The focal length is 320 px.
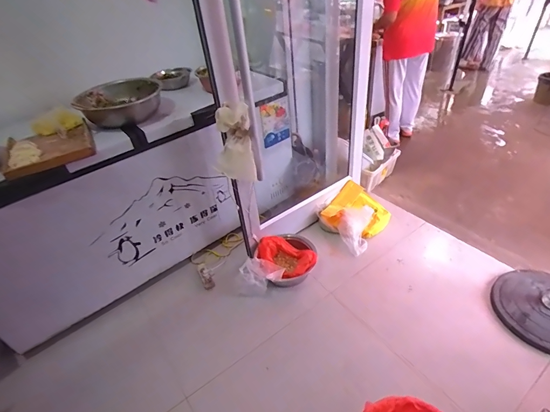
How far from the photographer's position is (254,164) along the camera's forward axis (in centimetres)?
144.4

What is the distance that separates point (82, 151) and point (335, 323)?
1.322 m

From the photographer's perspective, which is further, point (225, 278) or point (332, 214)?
point (332, 214)

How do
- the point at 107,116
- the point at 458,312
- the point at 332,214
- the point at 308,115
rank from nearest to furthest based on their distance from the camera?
1. the point at 107,116
2. the point at 458,312
3. the point at 332,214
4. the point at 308,115

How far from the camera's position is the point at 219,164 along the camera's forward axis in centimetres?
143.1

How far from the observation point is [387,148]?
2236 mm

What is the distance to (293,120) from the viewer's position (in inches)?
93.75

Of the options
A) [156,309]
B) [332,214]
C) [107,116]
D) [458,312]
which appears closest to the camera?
[107,116]

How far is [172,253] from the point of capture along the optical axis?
179.6 cm

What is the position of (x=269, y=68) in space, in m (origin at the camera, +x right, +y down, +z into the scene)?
(-0.042, -1.134, 2.673)

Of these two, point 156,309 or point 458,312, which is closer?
point 458,312

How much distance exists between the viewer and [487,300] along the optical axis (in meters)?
1.540

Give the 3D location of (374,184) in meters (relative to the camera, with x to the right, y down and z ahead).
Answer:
(0.710, -0.152, 2.306)

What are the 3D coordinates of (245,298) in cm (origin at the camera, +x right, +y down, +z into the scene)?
(-15.6, 48.2, 168.4)

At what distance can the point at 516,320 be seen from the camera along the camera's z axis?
1.412m

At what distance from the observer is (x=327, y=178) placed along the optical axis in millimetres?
2206

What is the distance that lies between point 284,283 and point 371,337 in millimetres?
479

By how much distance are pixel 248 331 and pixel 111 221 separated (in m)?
0.829

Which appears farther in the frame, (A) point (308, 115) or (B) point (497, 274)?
(A) point (308, 115)

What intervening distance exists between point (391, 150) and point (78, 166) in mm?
1876

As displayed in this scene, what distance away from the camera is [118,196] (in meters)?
1.474

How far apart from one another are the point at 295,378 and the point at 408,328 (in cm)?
56.6

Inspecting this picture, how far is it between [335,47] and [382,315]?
1466 millimetres
